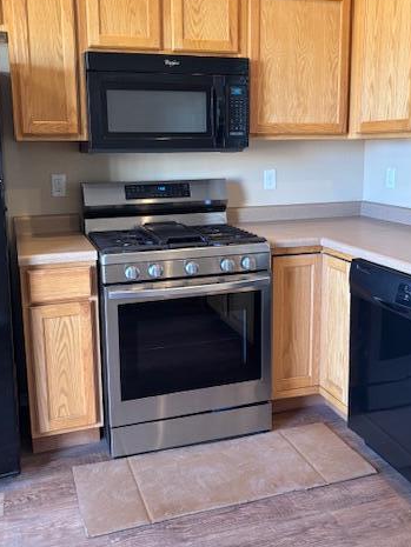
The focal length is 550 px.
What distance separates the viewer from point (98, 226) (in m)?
2.72

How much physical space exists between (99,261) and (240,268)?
61cm

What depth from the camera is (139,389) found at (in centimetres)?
242

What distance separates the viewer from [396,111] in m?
2.49

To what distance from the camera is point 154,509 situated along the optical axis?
211cm

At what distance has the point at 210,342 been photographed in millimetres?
2492

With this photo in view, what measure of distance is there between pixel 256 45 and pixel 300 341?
4.75 feet

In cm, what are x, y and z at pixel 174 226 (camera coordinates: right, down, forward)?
(-15, -24, 279)

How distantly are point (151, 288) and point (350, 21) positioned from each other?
1.69 meters

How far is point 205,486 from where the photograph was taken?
7.36 ft

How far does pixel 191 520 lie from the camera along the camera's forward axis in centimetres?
206

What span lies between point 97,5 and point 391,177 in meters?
1.78

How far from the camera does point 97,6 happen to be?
2.35 m

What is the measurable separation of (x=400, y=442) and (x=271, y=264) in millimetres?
903

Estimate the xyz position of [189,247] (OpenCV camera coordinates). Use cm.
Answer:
(-7, -11, 235)

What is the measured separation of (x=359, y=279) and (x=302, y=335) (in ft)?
1.67

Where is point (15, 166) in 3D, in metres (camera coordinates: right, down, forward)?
(-0.93, -0.53, 2.69)

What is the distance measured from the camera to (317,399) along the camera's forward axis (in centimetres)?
291
